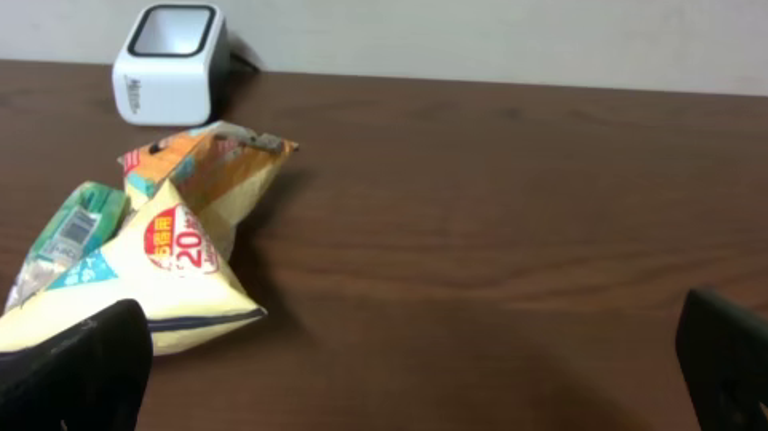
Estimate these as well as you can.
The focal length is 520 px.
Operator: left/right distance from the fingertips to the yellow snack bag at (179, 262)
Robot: left by 10.1 centimetres
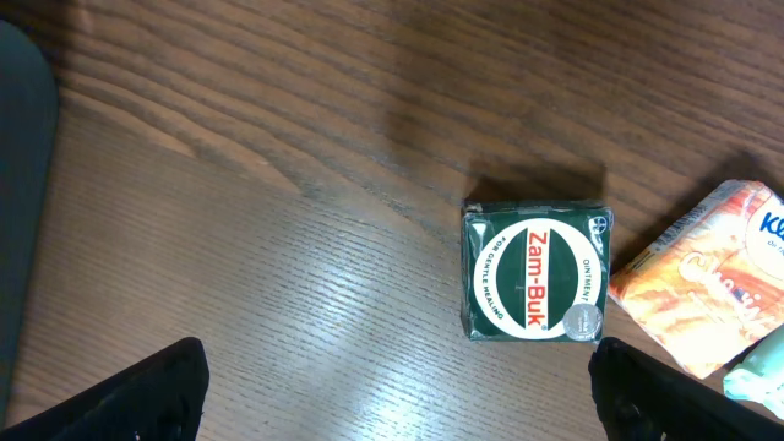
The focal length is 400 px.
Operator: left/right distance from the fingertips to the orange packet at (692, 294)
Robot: right by 12.7 centimetres
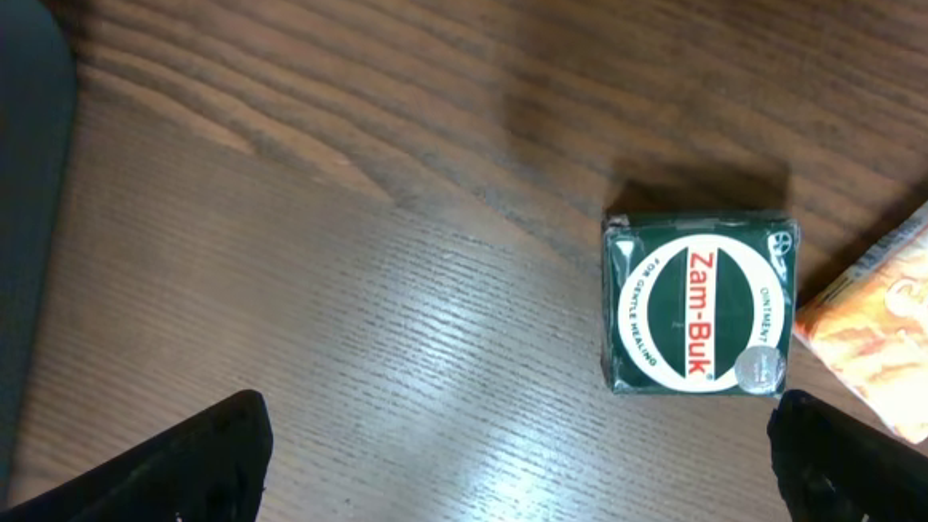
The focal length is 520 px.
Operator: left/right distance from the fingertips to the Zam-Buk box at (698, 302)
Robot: right by 6.2 centimetres
